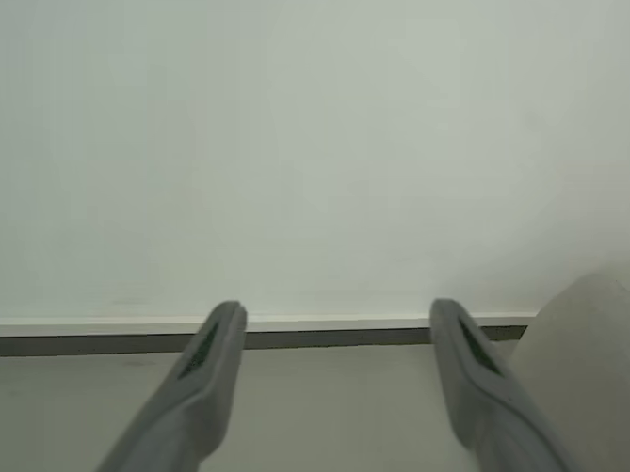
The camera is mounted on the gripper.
- depth reading for the spot at 379,216: 701 millimetres
- range to the spot at 576,6: 605 millimetres
- depth at the spot at 539,278: 858 millimetres
- far object the spot at 564,1 vs the spot at 306,398: The spot at 306,398
- depth at the spot at 509,416: 70 millimetres
- direct distance the spot at 379,216–the spot at 306,398: 306 millimetres
